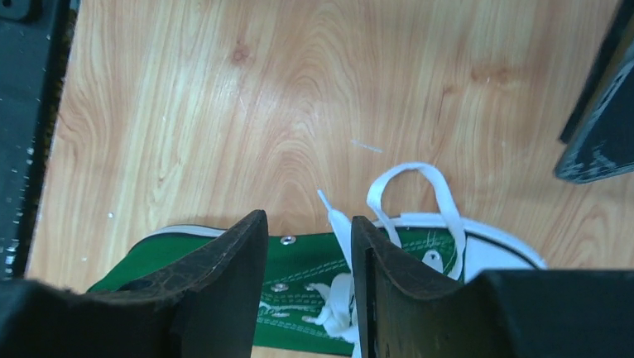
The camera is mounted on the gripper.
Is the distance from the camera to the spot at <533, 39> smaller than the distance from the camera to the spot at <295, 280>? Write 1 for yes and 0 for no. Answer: 0
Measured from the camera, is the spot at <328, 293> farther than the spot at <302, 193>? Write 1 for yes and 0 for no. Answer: 0
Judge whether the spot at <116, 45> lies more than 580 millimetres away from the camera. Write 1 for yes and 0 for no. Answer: 0
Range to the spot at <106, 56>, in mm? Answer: 243 millimetres
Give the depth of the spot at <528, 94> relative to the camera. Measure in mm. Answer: 232 millimetres
